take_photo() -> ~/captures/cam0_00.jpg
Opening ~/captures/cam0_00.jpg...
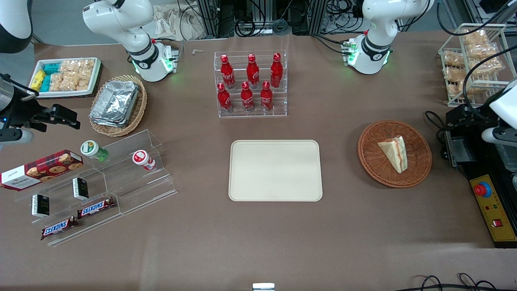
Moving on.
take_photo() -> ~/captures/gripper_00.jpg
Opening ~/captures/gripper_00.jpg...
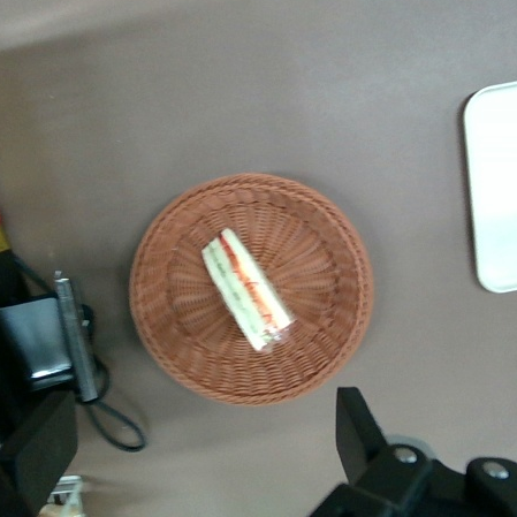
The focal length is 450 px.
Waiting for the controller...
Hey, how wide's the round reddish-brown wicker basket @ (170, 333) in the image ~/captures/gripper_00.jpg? Approximately 29.3 cm
